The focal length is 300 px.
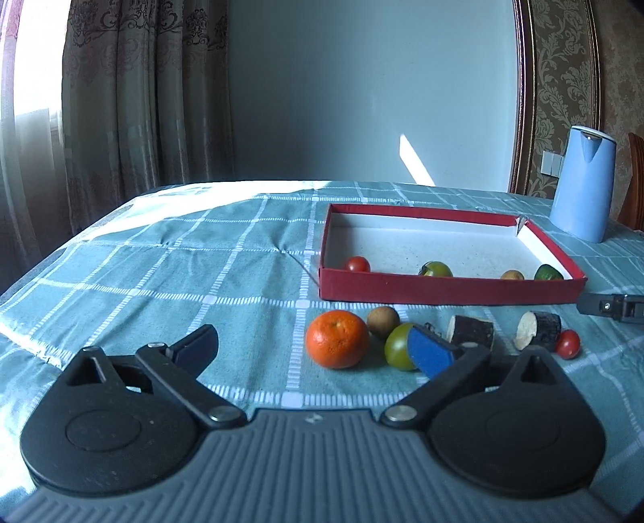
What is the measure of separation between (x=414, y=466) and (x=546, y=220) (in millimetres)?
689

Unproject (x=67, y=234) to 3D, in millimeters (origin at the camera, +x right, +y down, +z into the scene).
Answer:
(-658, -54, 604)

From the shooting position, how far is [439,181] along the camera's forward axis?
3.622 feet

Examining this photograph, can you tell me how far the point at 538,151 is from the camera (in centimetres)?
83.5

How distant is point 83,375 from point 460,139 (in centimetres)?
123.3

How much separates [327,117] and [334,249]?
3.117 ft

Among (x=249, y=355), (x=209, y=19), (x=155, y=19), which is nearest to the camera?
(x=249, y=355)

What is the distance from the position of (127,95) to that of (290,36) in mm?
726

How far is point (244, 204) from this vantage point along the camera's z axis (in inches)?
20.61

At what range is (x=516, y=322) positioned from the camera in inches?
9.25

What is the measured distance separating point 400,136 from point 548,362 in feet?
3.805

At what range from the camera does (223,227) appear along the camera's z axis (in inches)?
16.95

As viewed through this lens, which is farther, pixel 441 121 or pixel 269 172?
pixel 269 172

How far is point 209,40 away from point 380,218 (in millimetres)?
1210

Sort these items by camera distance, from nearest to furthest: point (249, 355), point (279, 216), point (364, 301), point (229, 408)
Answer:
point (229, 408) < point (249, 355) < point (364, 301) < point (279, 216)

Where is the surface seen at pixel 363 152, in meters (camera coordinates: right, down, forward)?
(0.202, -0.414, 1.153)

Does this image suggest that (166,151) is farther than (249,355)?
Yes

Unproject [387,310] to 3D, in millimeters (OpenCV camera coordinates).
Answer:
(58, 43, 226)

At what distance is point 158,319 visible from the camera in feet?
0.786

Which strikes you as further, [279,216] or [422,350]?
[279,216]

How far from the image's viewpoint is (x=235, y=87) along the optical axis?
1171 mm

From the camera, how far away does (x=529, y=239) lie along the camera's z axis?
0.372 m

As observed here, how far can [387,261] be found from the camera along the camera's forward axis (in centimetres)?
33.7
